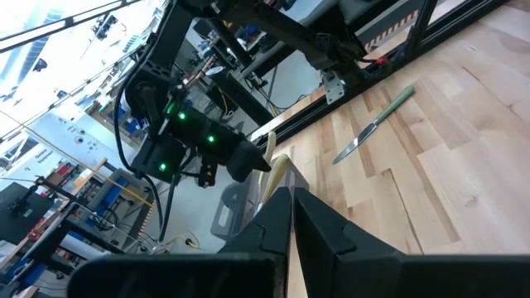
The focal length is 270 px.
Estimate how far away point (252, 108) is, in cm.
215.4
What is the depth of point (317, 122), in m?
0.72
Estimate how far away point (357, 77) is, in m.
0.66
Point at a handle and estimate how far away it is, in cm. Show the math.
Pixel: (409, 90)
Edge pixels: (377, 121), (413, 86)
Size in the image = sqrt((413 - 377)**2 + (121 - 86)**2) = 50 px
True size ~ 10.0 cm
Distance from the camera = focal length * true size / size in the image = 270 * 10.0 / 50 = 54.0 cm
